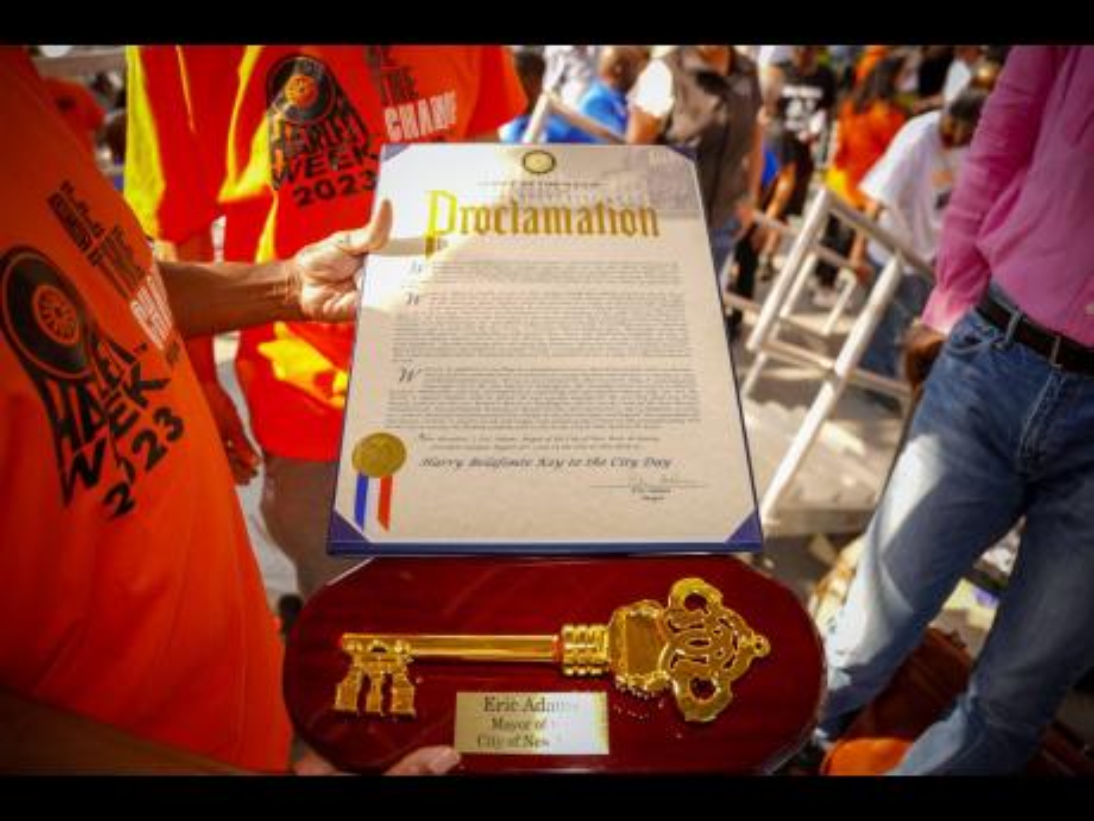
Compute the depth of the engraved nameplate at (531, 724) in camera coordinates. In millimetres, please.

431 mm

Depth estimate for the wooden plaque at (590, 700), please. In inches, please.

17.3 in

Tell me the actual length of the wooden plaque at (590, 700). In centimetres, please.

29.9 cm

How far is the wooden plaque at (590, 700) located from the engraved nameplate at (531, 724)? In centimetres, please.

3.5 cm

